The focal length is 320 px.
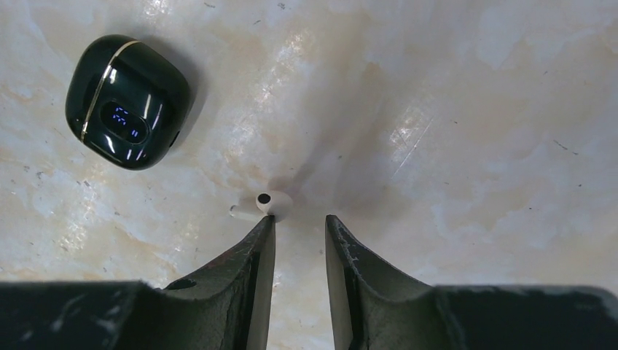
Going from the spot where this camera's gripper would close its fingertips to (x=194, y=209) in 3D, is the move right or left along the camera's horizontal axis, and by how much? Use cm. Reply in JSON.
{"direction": "left", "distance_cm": 5.7}

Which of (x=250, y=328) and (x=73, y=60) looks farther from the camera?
(x=73, y=60)

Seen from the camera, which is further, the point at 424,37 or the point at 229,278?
the point at 424,37

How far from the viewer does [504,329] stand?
31mm

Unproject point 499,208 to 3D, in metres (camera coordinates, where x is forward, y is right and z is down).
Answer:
(0.144, 0.088, 0.014)

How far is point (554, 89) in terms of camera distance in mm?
121

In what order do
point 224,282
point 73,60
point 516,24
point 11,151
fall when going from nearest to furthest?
point 224,282, point 516,24, point 73,60, point 11,151

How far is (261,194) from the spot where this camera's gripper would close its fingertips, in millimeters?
25

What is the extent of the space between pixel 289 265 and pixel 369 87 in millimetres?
103

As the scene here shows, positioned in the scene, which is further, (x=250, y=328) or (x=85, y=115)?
(x=85, y=115)

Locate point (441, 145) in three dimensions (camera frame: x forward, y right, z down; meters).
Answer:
(0.136, 0.057, -0.014)

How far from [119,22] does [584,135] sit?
0.652ft

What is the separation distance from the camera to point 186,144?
5.99 inches

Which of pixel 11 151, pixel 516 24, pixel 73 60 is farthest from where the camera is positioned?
pixel 11 151

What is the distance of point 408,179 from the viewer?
0.144 m

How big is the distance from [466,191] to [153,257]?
0.175m

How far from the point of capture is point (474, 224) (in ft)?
0.490

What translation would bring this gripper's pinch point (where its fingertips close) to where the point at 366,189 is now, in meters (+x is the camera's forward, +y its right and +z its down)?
(0.000, 0.031, -0.014)

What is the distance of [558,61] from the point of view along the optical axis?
0.383ft

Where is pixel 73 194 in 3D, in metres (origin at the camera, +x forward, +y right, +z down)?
(0.174, -0.132, 0.010)

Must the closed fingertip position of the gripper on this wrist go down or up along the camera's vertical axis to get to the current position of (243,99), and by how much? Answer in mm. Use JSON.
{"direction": "up", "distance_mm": 55}

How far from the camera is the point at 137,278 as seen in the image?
195 mm

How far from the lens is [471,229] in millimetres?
150

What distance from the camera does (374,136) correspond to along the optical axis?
138 mm

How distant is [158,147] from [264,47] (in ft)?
0.201

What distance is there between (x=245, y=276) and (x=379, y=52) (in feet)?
0.319
